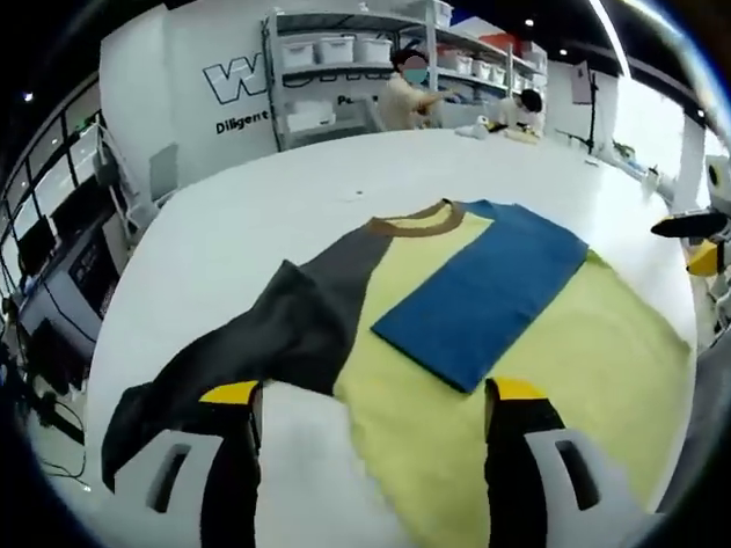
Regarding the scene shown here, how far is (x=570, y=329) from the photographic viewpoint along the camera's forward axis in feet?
0.55

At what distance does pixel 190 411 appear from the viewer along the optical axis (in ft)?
0.22

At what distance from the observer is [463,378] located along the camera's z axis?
0.13 meters

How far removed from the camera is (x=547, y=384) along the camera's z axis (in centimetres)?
13.3

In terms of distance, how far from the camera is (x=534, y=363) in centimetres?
14.4

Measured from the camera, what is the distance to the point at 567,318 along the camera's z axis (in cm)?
17.7

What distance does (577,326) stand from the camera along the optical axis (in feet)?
0.56

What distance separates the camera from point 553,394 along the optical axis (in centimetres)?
12.7

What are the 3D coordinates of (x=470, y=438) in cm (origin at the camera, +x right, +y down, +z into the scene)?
(6.0, 9.5, 10.9)

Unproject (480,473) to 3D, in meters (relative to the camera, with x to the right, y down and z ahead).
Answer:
(0.064, 0.113, 0.093)

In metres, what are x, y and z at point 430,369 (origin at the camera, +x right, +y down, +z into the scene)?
(0.039, 0.057, 0.137)

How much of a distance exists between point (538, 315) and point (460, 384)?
0.353 ft

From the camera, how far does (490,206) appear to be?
285 millimetres
